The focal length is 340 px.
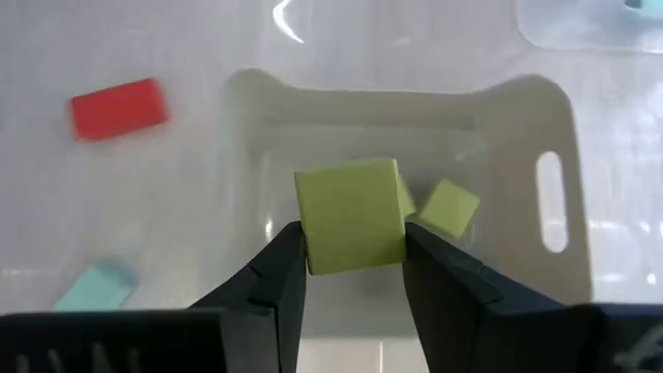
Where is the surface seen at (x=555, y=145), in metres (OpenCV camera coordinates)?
(0.130, -0.021, 0.190)

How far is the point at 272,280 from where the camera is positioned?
6.9 centimetres

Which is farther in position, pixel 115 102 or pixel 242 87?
pixel 115 102

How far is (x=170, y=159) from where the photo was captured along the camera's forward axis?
0.808ft

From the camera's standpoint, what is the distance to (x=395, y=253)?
3.79 inches

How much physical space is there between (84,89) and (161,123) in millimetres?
64

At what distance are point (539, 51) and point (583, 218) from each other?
0.553ft

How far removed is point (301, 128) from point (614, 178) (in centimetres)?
24.8

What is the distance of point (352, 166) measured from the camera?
0.10 m

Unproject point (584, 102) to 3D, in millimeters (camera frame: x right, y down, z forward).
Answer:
(208, -66, 270)

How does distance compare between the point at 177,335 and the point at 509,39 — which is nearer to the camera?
the point at 177,335

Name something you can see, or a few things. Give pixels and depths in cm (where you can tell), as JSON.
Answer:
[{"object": "yellow-green block", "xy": [350, 216], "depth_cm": 9.5}, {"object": "clear container", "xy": [596, 25]}]

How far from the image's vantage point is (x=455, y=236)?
219 mm

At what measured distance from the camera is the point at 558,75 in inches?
10.74

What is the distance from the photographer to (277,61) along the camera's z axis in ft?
0.86

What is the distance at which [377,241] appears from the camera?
3.77 inches

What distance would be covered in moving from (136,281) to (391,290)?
17.8cm

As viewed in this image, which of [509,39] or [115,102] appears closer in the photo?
[115,102]
